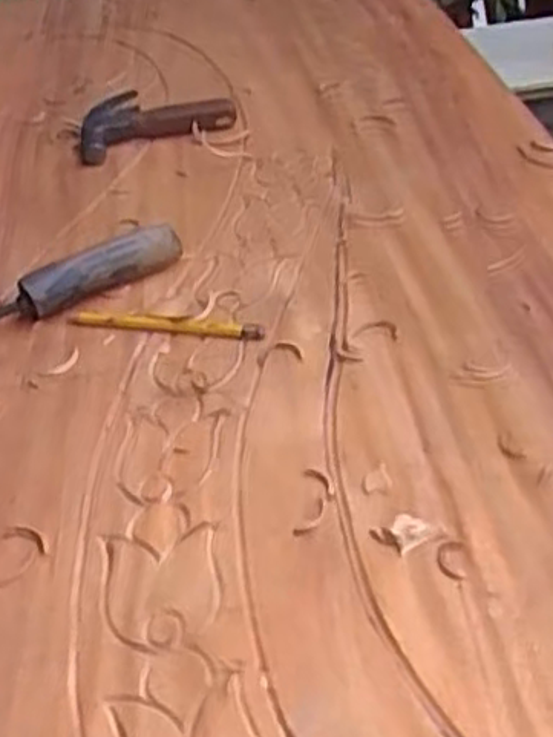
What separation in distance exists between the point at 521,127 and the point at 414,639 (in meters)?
0.556

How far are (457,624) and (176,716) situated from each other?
0.458ft

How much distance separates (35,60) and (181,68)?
203mm

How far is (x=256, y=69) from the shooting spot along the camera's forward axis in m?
1.011

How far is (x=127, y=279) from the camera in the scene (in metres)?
0.713

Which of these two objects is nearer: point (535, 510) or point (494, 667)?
point (494, 667)

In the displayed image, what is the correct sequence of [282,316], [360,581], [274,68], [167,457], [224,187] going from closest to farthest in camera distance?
[360,581], [167,457], [282,316], [224,187], [274,68]

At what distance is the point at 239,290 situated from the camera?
2.321 feet

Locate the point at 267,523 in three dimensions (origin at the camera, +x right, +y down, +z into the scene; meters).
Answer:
(-0.005, 0.084, 0.532)

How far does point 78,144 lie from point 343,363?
1.355ft

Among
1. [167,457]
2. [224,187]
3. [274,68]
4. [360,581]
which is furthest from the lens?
[274,68]

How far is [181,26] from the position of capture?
1129 millimetres

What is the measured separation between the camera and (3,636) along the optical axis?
0.492 meters

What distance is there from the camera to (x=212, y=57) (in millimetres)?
1045

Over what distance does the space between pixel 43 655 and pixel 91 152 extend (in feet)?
1.730

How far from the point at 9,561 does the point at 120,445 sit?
100mm

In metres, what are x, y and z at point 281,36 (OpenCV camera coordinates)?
(0.005, -0.382, 1.090)

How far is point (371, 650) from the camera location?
464mm

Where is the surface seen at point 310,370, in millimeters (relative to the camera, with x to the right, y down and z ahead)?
(22, 1, 627)

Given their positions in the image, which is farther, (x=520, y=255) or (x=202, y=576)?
(x=520, y=255)

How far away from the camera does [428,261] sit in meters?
0.720

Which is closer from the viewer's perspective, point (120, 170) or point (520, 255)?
point (520, 255)

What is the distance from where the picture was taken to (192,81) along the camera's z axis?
1035 mm
